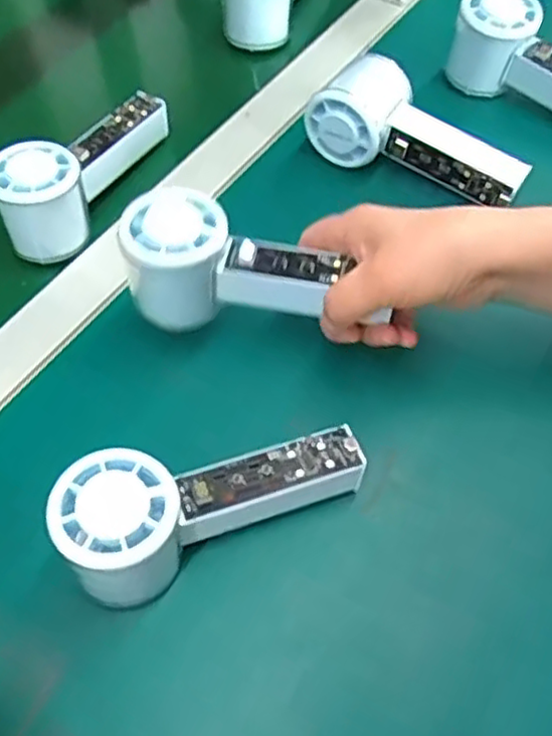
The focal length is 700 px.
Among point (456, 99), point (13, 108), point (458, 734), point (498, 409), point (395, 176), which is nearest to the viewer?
point (458, 734)

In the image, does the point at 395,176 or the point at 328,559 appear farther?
the point at 395,176

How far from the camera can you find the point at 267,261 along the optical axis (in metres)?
0.379

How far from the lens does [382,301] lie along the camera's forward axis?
0.350 m

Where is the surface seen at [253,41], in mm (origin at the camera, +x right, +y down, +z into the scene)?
(-18, -265, 571)

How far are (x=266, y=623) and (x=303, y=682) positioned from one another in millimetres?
30

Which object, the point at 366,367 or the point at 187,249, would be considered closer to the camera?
the point at 187,249

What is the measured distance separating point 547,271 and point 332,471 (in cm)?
14.4

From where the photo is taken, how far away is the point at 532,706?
325 millimetres

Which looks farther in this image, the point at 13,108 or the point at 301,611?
the point at 13,108

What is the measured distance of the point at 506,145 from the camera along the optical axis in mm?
557

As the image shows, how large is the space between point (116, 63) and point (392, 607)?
87.5 centimetres

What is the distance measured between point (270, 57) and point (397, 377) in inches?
12.77

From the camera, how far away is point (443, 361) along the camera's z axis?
1.372 ft

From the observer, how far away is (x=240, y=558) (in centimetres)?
34.6

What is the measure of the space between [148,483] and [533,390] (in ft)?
0.765

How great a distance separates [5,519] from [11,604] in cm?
4.7

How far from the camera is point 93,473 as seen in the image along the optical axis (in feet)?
1.061

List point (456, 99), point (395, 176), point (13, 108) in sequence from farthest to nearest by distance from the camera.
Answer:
1. point (13, 108)
2. point (456, 99)
3. point (395, 176)

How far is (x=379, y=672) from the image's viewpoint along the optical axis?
329 millimetres

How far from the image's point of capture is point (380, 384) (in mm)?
410

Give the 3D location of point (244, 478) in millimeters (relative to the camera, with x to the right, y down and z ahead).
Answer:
(-15, 54, 342)

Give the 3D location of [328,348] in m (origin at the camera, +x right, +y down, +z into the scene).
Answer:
(0.030, -0.011, 0.411)
